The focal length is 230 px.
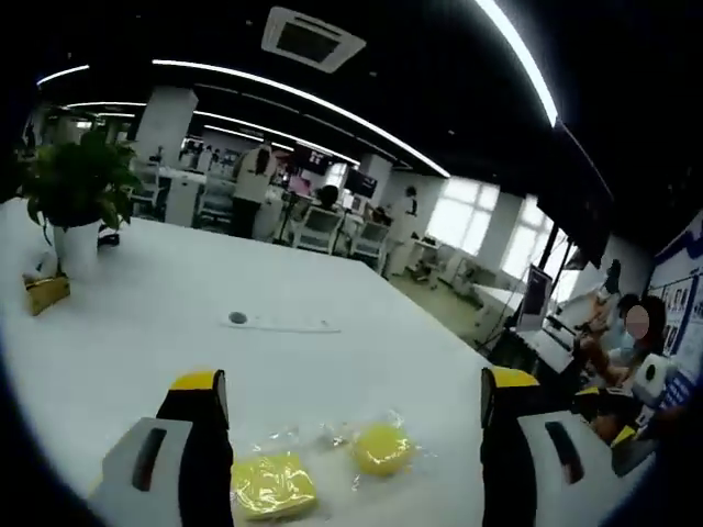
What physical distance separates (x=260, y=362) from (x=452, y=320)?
10.584 feet

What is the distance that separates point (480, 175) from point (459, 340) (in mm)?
5052

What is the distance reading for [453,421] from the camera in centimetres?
34.6

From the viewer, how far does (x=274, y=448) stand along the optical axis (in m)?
0.210

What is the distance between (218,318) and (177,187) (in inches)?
105.95

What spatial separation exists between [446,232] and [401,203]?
7.344 ft

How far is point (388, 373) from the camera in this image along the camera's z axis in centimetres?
44.6

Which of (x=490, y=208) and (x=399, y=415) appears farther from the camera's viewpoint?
(x=490, y=208)

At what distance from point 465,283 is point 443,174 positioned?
8.921 ft

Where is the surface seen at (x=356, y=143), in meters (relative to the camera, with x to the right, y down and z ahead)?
(0.020, -3.411, 6.002)

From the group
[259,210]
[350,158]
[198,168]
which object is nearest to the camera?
[259,210]

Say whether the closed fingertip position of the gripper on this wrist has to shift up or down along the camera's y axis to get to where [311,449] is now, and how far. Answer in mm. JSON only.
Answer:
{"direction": "down", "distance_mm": 194}

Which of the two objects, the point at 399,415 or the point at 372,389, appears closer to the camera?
the point at 399,415

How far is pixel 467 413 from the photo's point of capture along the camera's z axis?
37.3cm

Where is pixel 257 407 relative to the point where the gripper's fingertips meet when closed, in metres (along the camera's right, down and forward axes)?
(-0.137, 0.155, 0.138)

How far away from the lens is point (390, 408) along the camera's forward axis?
1.147 ft

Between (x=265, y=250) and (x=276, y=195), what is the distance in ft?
7.724

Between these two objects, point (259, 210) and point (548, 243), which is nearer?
point (548, 243)

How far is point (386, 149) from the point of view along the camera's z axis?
5687mm

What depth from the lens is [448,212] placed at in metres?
5.255

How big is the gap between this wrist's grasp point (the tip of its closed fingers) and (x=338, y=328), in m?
0.445

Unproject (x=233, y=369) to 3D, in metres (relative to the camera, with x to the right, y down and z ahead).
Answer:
(-0.197, 0.171, 0.309)

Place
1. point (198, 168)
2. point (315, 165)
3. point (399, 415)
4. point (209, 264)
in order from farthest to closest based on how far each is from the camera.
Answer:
point (198, 168) → point (315, 165) → point (209, 264) → point (399, 415)

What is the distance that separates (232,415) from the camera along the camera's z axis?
0.229 meters

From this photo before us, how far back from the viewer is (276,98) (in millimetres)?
3768

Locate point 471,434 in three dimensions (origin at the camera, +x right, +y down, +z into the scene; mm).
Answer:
(222, 326, 313)

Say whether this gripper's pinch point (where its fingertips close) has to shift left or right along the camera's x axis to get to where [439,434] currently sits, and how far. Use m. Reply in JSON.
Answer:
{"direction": "right", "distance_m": 0.151}
